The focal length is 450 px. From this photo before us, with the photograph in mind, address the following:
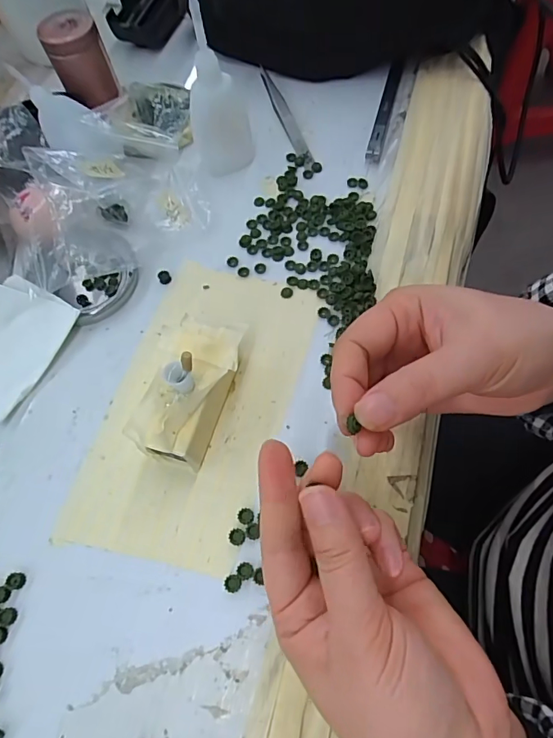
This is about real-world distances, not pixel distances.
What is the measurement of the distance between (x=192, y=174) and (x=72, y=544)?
0.906 feet

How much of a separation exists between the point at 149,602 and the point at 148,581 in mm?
10

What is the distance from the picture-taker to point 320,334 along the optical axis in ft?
0.982

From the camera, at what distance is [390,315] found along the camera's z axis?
0.208 m

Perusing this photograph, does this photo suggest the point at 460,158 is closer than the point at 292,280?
No

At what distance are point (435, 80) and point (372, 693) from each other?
0.439 meters

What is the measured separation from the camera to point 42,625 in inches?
9.45

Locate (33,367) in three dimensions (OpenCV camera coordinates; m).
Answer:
(-0.161, -0.001, 0.303)

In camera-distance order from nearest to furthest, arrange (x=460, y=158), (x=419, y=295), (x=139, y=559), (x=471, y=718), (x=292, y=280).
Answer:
(x=471, y=718) → (x=419, y=295) → (x=139, y=559) → (x=292, y=280) → (x=460, y=158)

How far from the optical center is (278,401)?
28.2 cm

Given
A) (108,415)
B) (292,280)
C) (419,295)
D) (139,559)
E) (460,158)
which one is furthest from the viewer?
(460,158)

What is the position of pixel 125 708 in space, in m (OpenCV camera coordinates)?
(-0.075, 0.169, 0.219)

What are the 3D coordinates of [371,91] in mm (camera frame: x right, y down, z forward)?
(82, -241, 401)

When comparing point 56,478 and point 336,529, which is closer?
point 336,529

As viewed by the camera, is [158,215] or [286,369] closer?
[286,369]

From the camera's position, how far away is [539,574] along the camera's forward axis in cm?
27.2

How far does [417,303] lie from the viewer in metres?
0.207

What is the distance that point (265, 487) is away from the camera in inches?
7.45

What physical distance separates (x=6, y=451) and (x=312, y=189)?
0.282 meters

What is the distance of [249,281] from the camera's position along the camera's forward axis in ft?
1.061

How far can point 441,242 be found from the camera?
32.3 centimetres

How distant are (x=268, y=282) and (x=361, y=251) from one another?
0.069m
